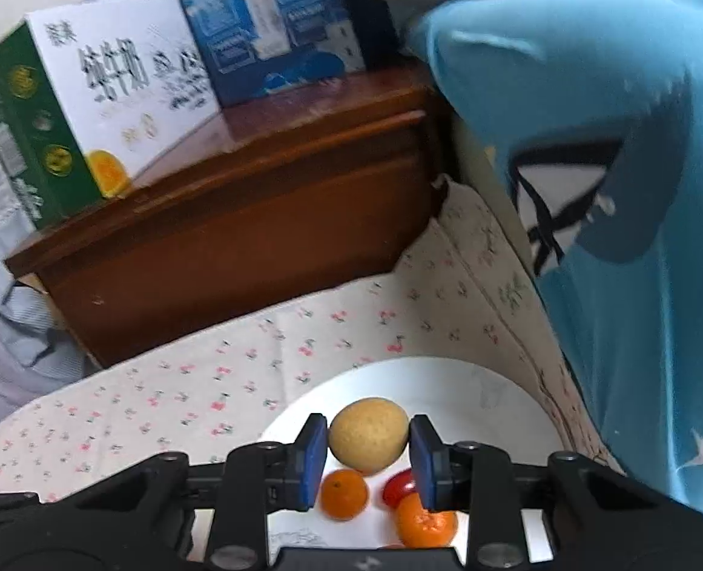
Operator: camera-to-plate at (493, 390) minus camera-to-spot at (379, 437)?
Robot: around 13.5 cm
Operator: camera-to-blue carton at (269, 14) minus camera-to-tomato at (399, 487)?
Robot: around 25.2 cm
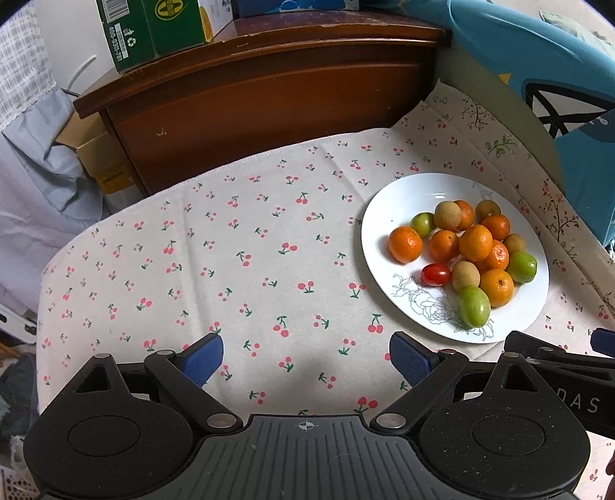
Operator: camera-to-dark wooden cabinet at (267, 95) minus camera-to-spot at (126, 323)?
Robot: around 9.0 cm
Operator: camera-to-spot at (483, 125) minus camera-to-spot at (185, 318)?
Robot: around 4.7 cm
